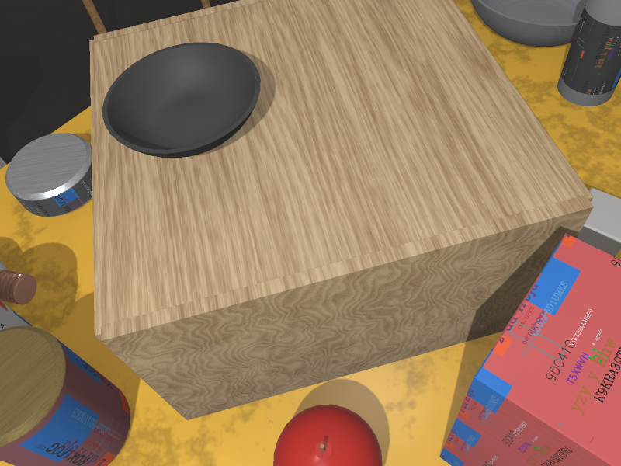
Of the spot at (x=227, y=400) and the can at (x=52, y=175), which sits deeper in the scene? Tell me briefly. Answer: The can at (x=52, y=175), by depth.
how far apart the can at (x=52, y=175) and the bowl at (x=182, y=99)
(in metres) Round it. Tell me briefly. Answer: Looks like 0.21 m.
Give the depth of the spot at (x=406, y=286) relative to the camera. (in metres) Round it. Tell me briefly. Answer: About 0.31 m.
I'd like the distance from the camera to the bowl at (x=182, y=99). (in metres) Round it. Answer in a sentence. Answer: I'd say 0.37 m.
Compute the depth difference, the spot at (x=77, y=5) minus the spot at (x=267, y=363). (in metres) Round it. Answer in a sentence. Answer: The spot at (x=77, y=5) is farther by 1.94 m.
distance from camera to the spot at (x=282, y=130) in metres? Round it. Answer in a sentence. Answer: The camera is 0.35 m from the spot at (x=282, y=130).
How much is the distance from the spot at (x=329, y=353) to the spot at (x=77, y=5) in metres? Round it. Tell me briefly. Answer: Straight line: 2.41 m.
